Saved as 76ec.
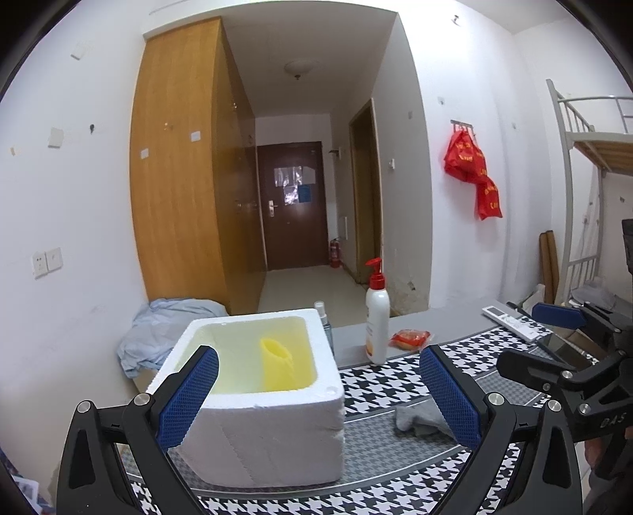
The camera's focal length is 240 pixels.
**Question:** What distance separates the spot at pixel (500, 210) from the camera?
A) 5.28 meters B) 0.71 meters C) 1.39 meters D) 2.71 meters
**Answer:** C) 1.39 meters

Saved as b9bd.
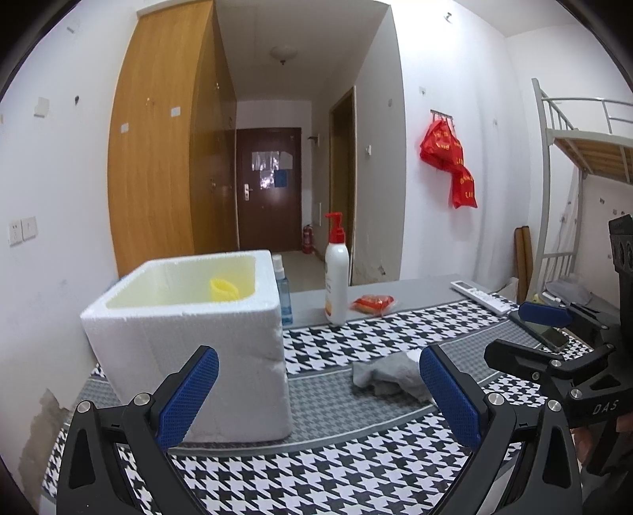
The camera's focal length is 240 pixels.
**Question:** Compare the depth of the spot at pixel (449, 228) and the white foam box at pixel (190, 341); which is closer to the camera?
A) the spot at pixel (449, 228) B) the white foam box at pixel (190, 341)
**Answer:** B) the white foam box at pixel (190, 341)

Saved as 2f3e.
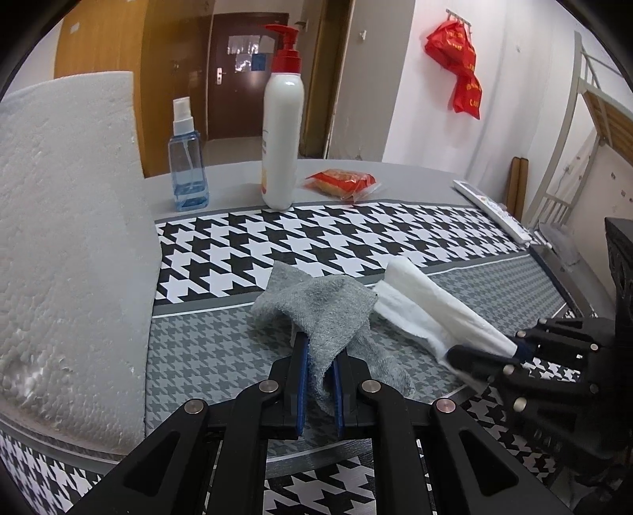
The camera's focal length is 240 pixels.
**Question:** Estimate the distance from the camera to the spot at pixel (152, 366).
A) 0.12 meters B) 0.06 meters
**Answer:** A) 0.12 meters

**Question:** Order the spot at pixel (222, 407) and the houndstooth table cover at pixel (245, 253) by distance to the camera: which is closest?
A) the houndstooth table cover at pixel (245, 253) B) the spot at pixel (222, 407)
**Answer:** B) the spot at pixel (222, 407)

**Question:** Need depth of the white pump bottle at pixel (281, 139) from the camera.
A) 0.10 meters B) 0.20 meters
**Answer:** B) 0.20 meters

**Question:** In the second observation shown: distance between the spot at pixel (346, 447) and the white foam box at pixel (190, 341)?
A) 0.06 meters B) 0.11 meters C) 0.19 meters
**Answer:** C) 0.19 meters

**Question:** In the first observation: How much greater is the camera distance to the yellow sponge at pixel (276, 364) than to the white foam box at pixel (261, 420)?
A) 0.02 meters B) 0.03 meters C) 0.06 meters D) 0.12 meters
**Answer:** D) 0.12 meters

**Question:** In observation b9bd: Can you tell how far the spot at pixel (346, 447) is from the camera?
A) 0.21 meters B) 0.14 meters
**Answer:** A) 0.21 meters

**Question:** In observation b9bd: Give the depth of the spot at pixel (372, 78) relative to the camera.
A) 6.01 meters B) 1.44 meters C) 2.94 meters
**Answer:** B) 1.44 meters

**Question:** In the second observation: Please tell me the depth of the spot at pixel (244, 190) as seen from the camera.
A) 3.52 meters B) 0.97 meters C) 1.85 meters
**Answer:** A) 3.52 meters

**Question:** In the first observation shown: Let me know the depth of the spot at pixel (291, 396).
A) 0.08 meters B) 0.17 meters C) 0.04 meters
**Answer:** B) 0.17 meters

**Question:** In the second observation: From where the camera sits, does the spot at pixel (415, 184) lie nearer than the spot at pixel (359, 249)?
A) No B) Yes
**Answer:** B) Yes

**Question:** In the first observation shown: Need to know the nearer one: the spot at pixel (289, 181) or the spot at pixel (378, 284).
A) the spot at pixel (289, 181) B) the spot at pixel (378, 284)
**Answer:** B) the spot at pixel (378, 284)

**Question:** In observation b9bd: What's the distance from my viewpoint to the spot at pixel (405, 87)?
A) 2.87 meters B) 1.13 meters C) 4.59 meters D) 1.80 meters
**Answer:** B) 1.13 meters

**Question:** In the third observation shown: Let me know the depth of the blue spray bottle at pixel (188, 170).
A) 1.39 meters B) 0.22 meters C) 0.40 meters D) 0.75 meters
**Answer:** B) 0.22 meters

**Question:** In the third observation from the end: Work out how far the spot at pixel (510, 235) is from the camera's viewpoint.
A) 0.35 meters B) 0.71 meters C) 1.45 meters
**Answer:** C) 1.45 meters

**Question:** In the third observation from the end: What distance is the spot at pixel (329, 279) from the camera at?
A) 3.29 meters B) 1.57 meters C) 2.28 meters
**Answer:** A) 3.29 meters

